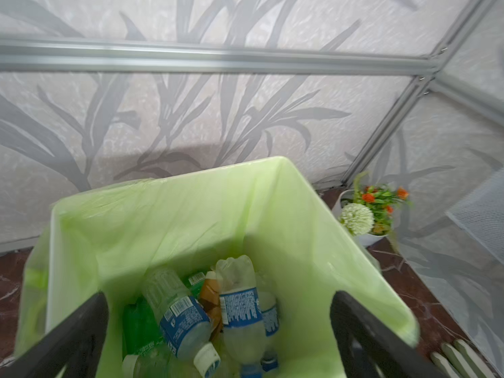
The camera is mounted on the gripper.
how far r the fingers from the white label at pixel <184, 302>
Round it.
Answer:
24 centimetres.
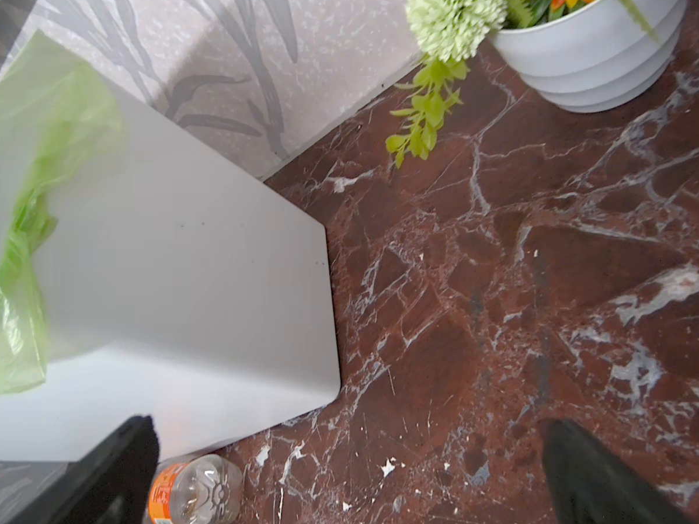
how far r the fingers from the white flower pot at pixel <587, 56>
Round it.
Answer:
26 centimetres.
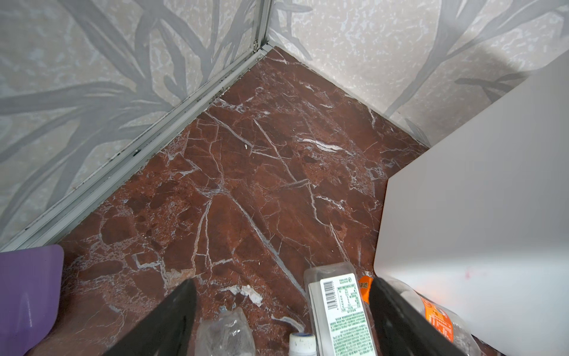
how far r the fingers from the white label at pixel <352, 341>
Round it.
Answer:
21 centimetres.
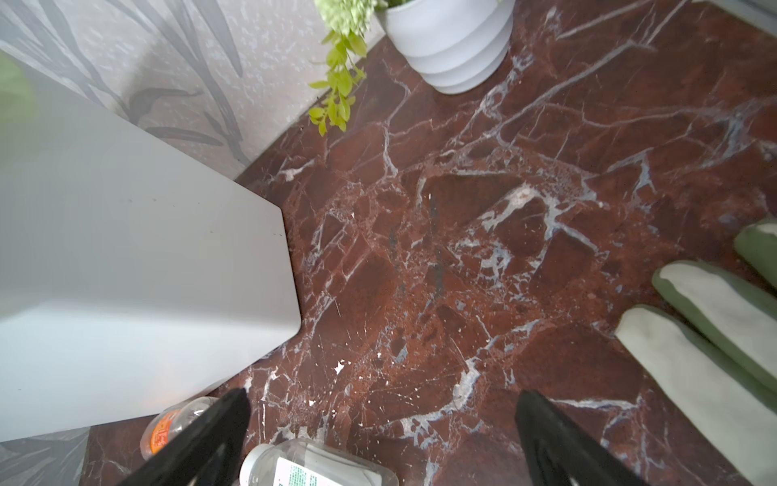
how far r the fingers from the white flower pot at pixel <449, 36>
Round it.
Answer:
26 centimetres.
